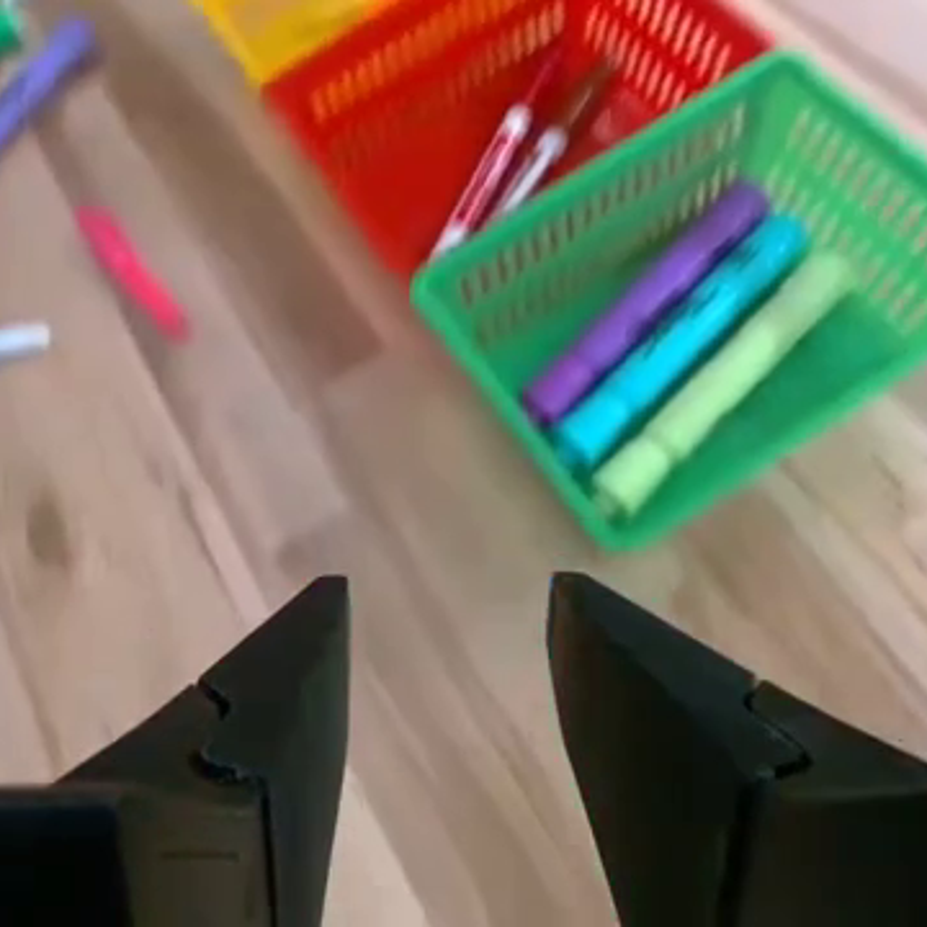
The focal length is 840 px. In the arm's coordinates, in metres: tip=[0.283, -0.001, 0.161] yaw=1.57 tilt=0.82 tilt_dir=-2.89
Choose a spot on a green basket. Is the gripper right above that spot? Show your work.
Green basket: pixel (902, 220)
Where the gripper would land: (553, 739)
Offset right in the image ≈ 0.125 m
Offset up in the image ≈ 0.150 m
Image right, in the arm's axes = (cos(yaw), sin(yaw)) = (cos(1.57), sin(1.57)) = (0.001, 1.000)
Image up, in the arm's axes = (-sin(yaw), cos(yaw)) = (-1.000, 0.001)
Move = offset right · image right + offset up · image up = 0.125 · (0.001, 1.000) + 0.150 · (-1.000, 0.001) = (-0.150, 0.125) m
Goal = tip + move = (0.283, -0.001) + (-0.150, 0.125) = (0.133, 0.124) m
Distance to move = √((-0.150)² + 0.125²) = 0.195 m
Lined up (within 0.02 m)? 0.195 ≥ 0.02, so no
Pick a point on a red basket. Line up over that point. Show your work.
Red basket: pixel (402, 117)
Where the gripper would land: (553, 739)
Offset right in the image ≈ -0.040 m
Offset up in the image ≈ 0.252 m
Image right, in the arm's axes = (cos(yaw), sin(yaw)) = (cos(1.57), sin(1.57)) = (0.001, 1.000)
Image up, in the arm's axes = (-sin(yaw), cos(yaw)) = (-1.000, 0.001)
Move = offset right · image right + offset up · image up = -0.040 · (0.001, 1.000) + 0.252 · (-1.000, 0.001) = (-0.252, -0.040) m
Goal = tip + move = (0.283, -0.001) + (-0.252, -0.040) = (0.031, -0.041) m
Distance to move = √((-0.252)² + (-0.040)²) = 0.255 m
Lined up before moving (within 0.02 m)? 0.255 ≥ 0.02, so no
